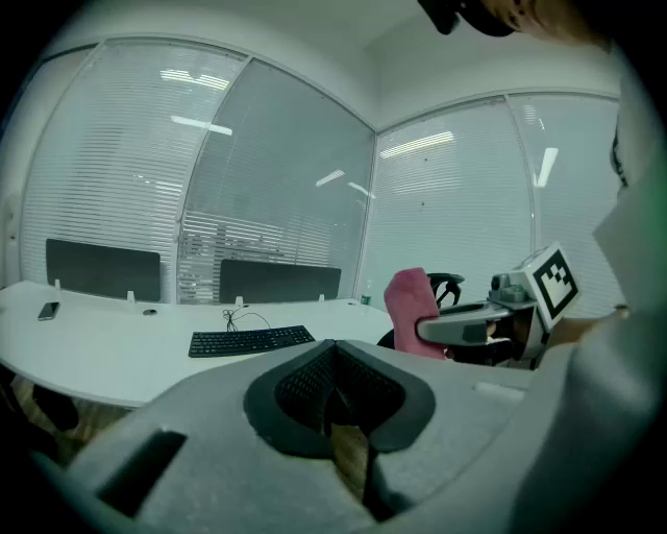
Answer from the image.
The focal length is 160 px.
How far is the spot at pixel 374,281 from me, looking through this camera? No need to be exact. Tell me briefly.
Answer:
The camera is 1225 mm from the spot at pixel 374,281.
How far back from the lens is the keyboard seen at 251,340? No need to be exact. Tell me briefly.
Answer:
Its depth is about 492 mm.
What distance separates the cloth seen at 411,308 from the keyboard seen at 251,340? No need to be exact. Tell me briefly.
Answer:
I'd say 547 mm.
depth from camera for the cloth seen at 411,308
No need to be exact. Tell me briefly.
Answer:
Depth: 169 mm.
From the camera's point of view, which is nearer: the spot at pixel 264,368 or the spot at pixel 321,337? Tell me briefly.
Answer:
It looks like the spot at pixel 264,368 is nearer.
